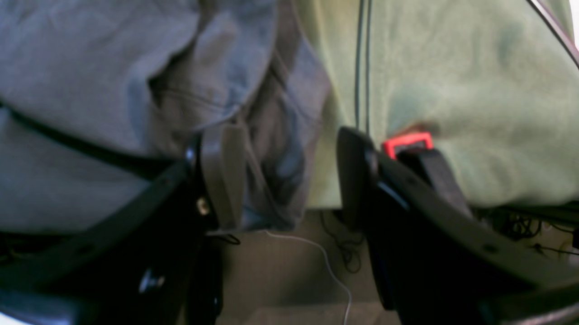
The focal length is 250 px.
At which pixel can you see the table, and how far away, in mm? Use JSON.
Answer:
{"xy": [453, 81], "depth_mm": 164}

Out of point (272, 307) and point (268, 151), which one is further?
point (272, 307)

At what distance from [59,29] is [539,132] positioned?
12.11 inches

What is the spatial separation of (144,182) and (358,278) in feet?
3.21

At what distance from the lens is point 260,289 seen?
36.14 inches

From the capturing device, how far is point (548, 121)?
0.552ft

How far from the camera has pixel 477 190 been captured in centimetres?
16.3

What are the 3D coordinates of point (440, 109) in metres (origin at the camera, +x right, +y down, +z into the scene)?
(0.099, -0.035, 0.162)

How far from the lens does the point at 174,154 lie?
13.6 centimetres

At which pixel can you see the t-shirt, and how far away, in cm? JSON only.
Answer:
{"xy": [90, 90], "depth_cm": 13.0}

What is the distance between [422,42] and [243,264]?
91.3 cm

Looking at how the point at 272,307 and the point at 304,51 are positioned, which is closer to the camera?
the point at 304,51

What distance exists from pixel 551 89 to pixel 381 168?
7.18 inches

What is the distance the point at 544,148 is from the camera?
16.8cm

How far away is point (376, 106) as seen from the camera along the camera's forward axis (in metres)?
0.16

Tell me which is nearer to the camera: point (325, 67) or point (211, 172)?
point (211, 172)

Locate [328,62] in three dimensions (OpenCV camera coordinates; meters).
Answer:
(0.024, -0.064, 0.158)

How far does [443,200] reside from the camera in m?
0.07

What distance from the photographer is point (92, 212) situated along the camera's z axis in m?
0.14
